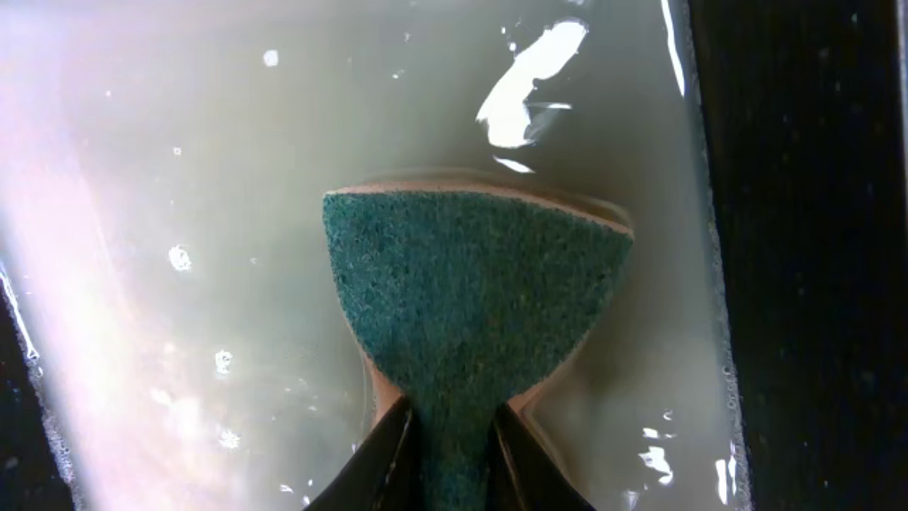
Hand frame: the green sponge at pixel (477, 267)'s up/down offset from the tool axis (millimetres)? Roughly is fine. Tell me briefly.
About 33 mm up.
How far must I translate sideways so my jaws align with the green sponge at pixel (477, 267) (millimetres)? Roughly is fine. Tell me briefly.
Just about 5 mm right.
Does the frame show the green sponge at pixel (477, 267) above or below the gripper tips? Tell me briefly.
In the frame, the green sponge at pixel (477, 267) is above the gripper tips.
